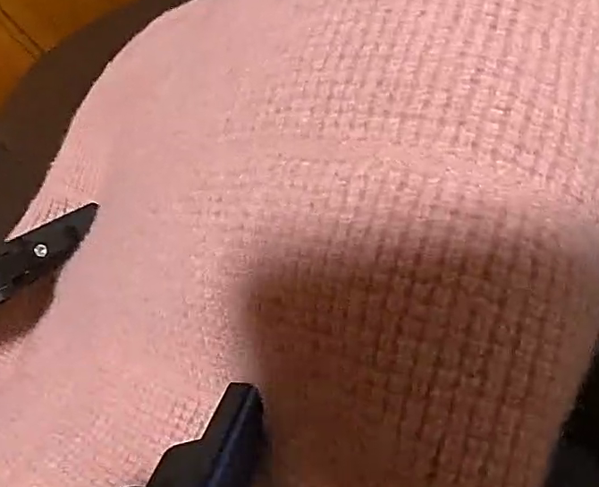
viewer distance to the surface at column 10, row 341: 191 millimeters
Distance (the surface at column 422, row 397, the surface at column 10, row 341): 168 millimeters
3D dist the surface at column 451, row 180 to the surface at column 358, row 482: 58 millimeters
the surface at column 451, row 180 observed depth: 99 millimeters
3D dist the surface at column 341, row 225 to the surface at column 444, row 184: 22 millimeters
